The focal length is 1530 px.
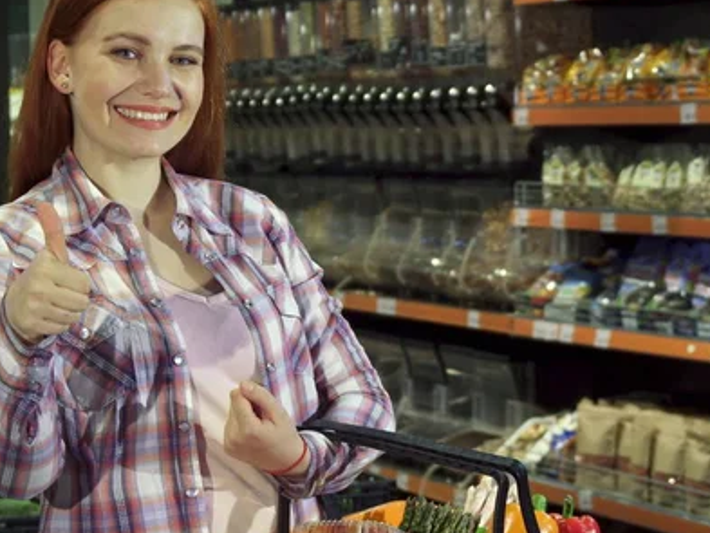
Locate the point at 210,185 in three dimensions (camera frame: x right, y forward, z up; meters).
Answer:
(-0.18, 1.93, 0.10)

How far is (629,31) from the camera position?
17.0ft

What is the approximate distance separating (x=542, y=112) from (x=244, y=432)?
3333mm

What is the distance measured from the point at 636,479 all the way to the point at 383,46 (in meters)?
1.88

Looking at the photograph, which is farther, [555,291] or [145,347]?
[555,291]

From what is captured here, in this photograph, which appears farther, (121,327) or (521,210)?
(521,210)

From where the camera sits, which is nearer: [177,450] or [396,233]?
[177,450]

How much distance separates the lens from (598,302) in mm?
4688

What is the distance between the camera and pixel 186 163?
1.97 metres

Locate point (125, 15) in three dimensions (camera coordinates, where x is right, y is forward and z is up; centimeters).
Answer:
(-26, 172, 28)

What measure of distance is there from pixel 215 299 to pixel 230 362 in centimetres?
8

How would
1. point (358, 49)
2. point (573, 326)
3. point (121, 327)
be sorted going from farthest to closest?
point (358, 49) > point (573, 326) > point (121, 327)

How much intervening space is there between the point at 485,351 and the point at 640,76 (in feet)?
4.31

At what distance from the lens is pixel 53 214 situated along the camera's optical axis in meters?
1.53

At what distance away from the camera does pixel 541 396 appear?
5.36 meters

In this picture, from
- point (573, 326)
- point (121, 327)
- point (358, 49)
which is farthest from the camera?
point (358, 49)

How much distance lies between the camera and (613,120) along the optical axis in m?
4.58

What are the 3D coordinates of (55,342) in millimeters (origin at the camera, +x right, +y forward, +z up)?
(-305, 1540, -77)

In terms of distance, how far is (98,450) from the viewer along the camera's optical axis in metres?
1.69

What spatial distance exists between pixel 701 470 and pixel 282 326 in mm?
2765

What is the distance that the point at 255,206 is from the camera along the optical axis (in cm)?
191

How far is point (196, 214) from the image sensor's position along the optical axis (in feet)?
6.00

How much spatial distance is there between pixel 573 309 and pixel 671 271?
1.05 feet
